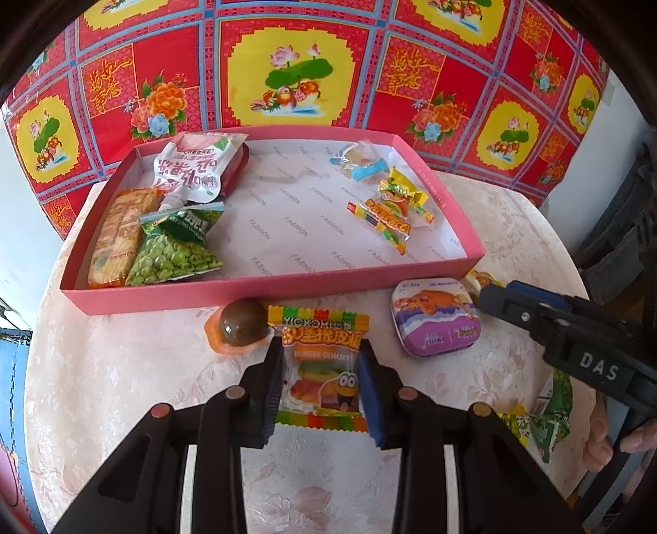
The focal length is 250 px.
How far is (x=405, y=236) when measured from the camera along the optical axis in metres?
0.159

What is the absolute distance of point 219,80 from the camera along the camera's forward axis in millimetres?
157

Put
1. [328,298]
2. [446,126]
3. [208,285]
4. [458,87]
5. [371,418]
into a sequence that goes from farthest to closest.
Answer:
[446,126] > [458,87] > [328,298] > [208,285] > [371,418]

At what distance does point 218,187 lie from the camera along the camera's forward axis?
0.539 feet

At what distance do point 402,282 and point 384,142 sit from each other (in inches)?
6.98

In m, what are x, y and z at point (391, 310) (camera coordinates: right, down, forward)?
(0.042, 0.018, 0.140)

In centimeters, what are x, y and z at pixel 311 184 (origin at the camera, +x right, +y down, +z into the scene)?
(-0.5, -8.1, 20.5)

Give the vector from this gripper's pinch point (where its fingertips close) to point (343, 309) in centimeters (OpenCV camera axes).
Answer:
(1.5, -1.7, 1.3)

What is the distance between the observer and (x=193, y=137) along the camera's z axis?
169 millimetres

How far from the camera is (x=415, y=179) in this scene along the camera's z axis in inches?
8.38

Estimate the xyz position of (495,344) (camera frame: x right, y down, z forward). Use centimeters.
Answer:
(12.7, 4.6, 14.2)

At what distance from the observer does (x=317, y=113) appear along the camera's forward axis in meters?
0.206

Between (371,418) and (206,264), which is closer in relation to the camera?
(371,418)

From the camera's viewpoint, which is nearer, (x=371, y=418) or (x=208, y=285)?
(x=371, y=418)

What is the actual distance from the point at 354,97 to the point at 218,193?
0.159 m

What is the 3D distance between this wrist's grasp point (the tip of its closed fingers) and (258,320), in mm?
34

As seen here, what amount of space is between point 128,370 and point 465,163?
0.404 metres

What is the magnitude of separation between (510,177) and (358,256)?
338mm

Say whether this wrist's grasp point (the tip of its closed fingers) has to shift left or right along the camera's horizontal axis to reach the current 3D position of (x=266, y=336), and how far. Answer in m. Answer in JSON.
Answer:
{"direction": "left", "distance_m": 0.026}

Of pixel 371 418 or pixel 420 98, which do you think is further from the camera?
pixel 420 98

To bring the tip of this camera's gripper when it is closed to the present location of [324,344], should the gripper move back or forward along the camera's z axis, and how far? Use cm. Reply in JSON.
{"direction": "back", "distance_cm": 1.8}

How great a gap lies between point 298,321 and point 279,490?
0.084 metres

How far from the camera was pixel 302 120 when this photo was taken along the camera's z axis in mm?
209

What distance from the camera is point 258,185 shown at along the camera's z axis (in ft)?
0.642

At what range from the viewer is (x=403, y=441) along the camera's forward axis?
2.48 inches

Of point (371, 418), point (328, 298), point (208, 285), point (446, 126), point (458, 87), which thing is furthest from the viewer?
point (446, 126)

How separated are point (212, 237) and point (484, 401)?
0.211m
